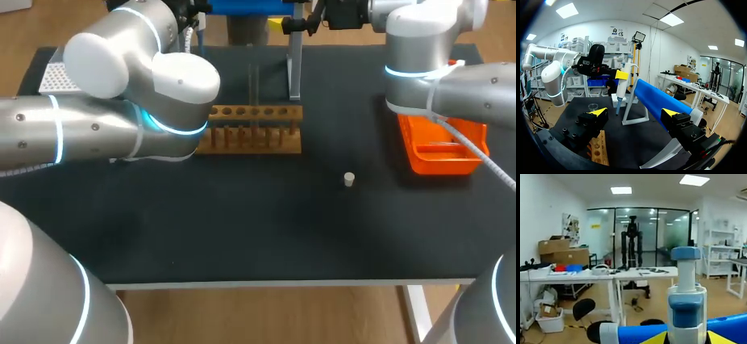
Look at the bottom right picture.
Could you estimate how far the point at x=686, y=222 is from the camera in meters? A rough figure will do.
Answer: 5.7 m
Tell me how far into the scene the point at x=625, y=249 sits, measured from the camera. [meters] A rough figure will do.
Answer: 3.1 m
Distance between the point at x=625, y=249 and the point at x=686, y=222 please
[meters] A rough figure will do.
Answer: 3.6 m
